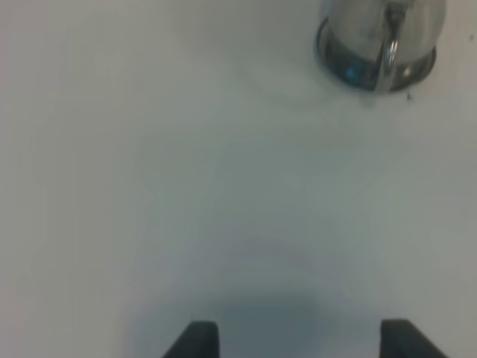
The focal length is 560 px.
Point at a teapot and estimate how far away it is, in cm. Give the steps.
Position in the image: (383, 24)
Opposite edges: (326, 12), (439, 38)
Size in pixels = √((439 − 326)² + (38 − 12)²) = 116 px
Actual size ≈ 8.2 cm
Distance = focal length × actual size / size in pixels = 560 × 8.2 / 116 = 39.6 cm
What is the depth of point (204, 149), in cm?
39.4
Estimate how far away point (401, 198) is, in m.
0.38
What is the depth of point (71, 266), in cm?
35.3
